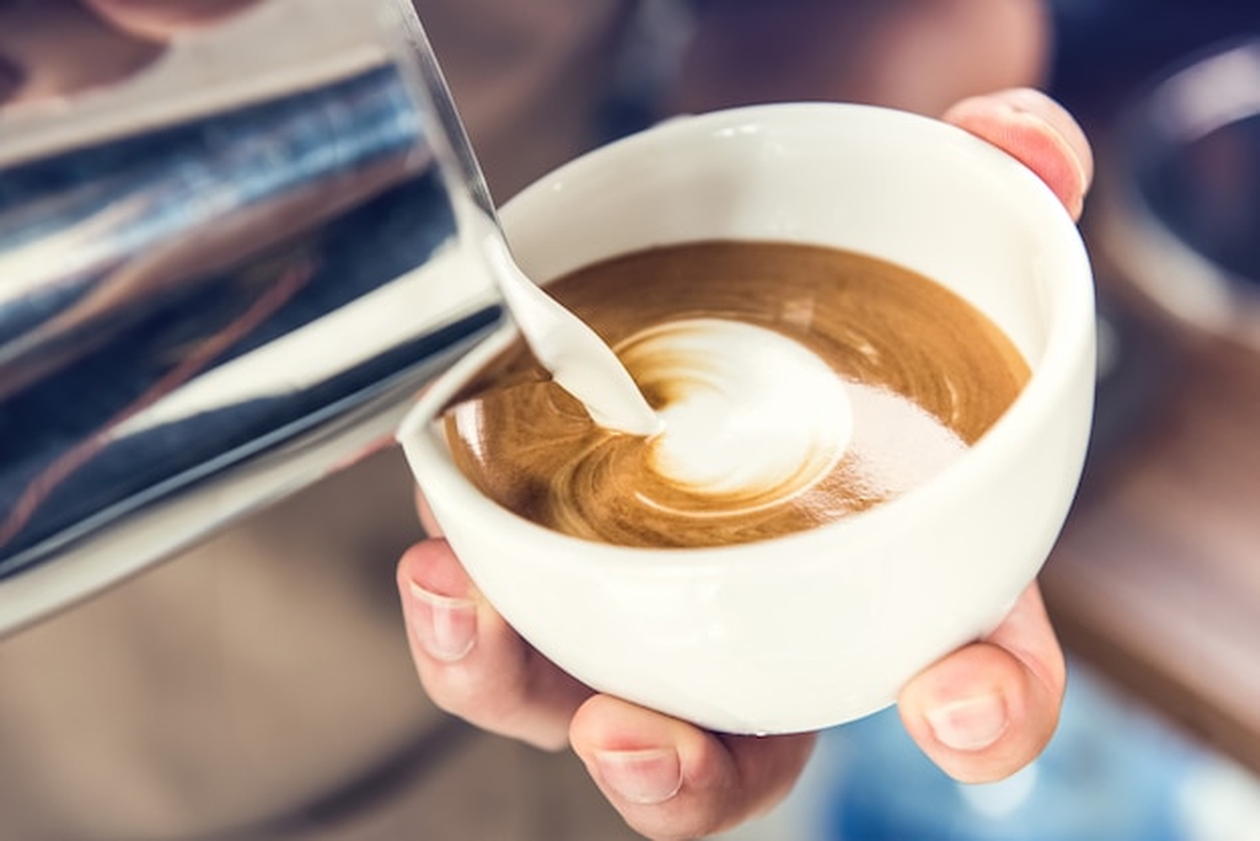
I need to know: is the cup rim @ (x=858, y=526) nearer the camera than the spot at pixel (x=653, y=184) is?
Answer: Yes.
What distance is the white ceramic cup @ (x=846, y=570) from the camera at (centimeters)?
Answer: 30.9 cm.
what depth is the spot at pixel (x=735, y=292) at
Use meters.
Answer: 0.397 m.
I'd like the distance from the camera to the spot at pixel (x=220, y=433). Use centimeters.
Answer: 28.7 cm.
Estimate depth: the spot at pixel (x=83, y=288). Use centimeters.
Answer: 27.0 cm.
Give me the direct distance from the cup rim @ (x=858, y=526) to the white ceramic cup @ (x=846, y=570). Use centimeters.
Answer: 0.6 cm.
